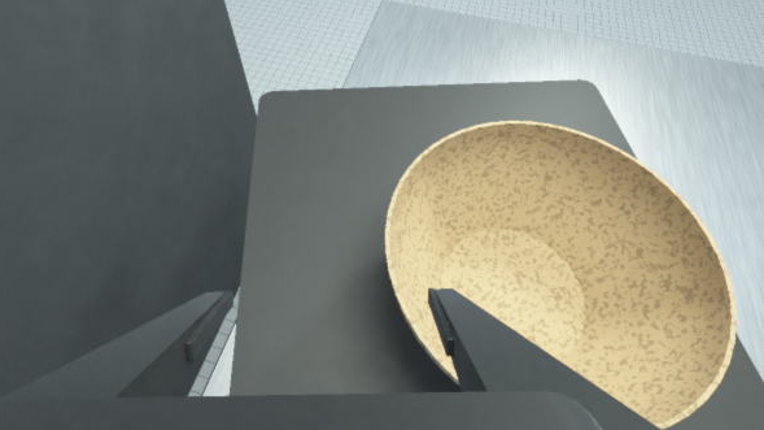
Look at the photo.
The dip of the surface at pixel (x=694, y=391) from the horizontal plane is 81 degrees.
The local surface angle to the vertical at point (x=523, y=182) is 34 degrees.
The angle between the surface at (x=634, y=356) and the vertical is 35 degrees.
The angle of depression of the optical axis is 59 degrees.
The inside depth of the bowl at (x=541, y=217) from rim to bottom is 3.7 inches.
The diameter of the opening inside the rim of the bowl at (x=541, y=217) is 9.1 inches.
